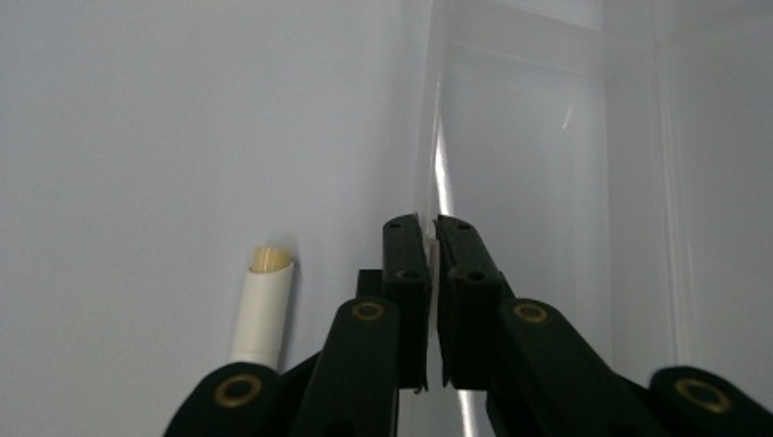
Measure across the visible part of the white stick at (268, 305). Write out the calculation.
True size ≈ 1.3 cm
Opposite edges: (241, 301), (288, 309)
Apparent size = √((288 - 241)² + (309 - 301)²) = 48 px
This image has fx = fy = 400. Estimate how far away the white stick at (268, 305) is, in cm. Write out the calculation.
Distance from the camera = focal length × true size / apparent size = 400 × 1.3 / 48 = 10.8 cm
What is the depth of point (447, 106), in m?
0.138
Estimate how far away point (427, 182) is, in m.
0.123
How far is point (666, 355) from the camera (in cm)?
9.6
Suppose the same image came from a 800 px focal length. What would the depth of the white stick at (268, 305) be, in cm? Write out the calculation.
Distance from the camera = focal length × true size / apparent size = 800 × 1.3 / 48 = 21.7 cm
